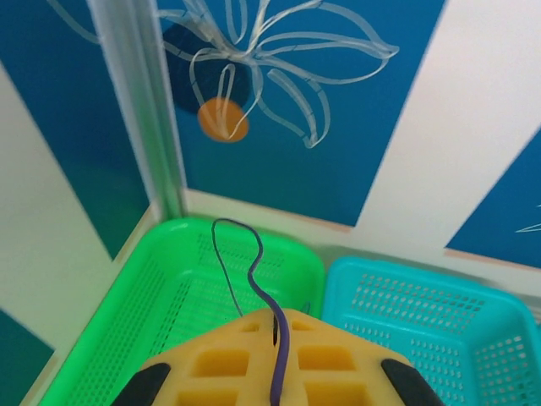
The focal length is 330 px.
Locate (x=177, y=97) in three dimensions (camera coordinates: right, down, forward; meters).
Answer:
(-0.107, -0.119, 0.376)

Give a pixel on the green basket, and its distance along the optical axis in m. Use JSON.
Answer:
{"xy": [170, 283], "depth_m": 0.508}

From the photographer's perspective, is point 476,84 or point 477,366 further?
point 477,366

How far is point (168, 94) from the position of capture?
371mm

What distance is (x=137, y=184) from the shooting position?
1.378 ft

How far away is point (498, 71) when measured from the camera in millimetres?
279

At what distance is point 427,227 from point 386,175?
0.343 ft

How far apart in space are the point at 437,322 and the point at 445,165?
0.25m

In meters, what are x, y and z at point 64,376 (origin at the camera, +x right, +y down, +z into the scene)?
(-0.209, 0.177, 0.334)

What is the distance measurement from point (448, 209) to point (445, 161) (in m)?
0.08

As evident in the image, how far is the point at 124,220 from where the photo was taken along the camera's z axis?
16.13 inches

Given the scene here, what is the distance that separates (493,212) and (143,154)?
0.42 meters

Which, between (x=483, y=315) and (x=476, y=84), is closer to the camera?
(x=476, y=84)

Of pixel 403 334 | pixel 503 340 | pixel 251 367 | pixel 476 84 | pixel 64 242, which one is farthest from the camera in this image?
pixel 403 334

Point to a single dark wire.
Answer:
(254, 266)

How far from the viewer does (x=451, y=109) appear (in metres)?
0.31

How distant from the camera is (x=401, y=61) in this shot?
29.2cm

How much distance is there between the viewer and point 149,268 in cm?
45.5

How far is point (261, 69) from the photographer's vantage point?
329mm
